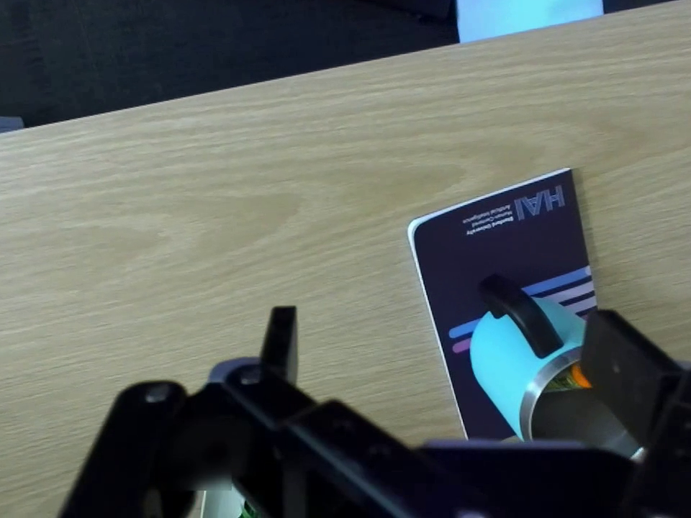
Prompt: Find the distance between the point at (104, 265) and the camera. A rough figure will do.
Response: 39 centimeters

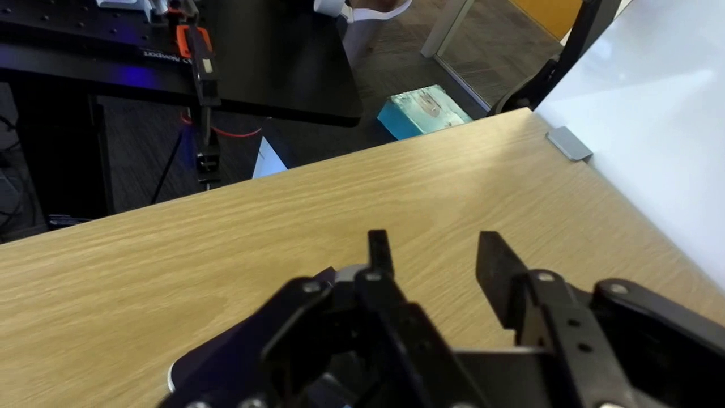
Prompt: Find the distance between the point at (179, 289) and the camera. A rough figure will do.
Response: 27 centimeters

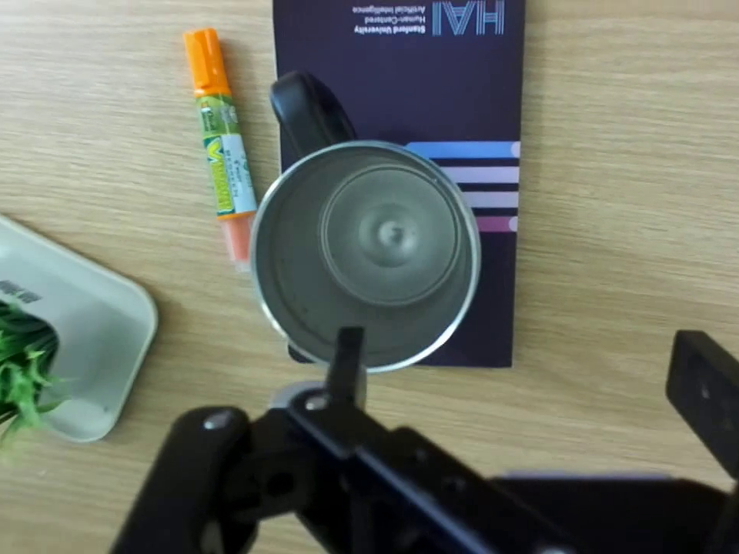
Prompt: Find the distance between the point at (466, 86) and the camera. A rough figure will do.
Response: 30 centimeters

